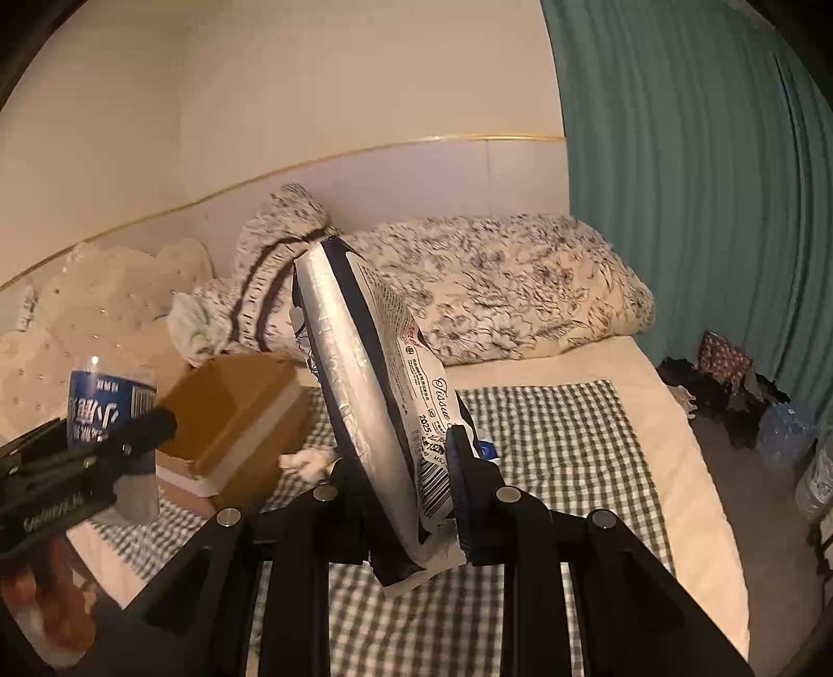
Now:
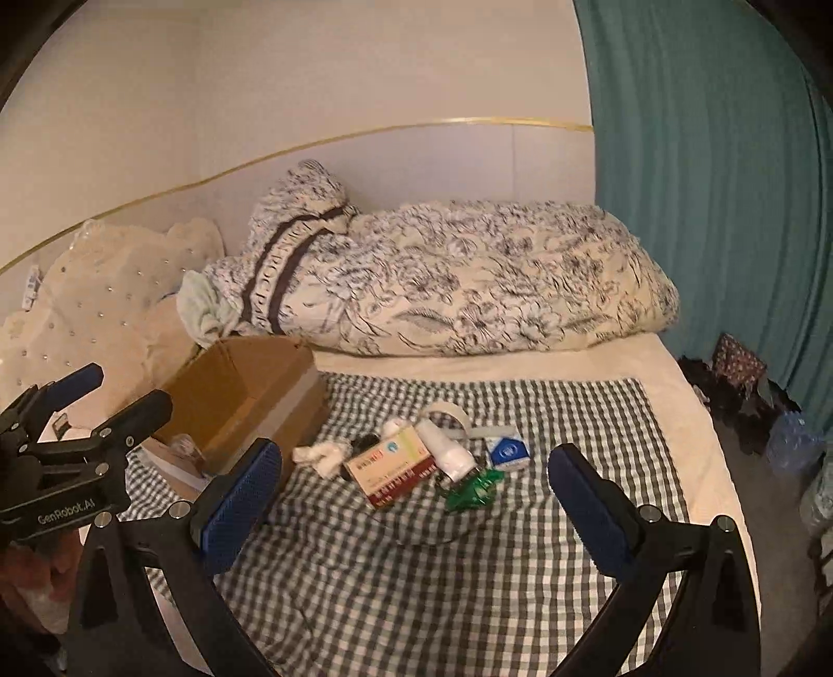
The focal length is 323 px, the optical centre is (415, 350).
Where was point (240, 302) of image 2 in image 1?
[229, 323]
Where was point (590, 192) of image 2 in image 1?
[564, 201]
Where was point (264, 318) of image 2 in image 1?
[252, 337]
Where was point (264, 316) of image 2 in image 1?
[251, 336]
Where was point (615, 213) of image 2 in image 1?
[587, 220]
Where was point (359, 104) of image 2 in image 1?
[338, 126]
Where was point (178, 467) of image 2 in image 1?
[174, 473]
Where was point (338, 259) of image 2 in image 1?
hidden
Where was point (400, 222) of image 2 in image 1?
[377, 242]
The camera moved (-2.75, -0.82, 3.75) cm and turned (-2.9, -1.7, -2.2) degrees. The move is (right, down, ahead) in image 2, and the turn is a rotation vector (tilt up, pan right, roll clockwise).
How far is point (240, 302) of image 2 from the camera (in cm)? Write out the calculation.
In image 1: (229, 323)
Lens distortion: too large to triangulate
Estimated depth ≈ 72.8 cm
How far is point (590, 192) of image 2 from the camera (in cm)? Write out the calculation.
In image 1: (564, 201)
Lens distortion: too large to triangulate
Estimated depth ≈ 103.7 cm
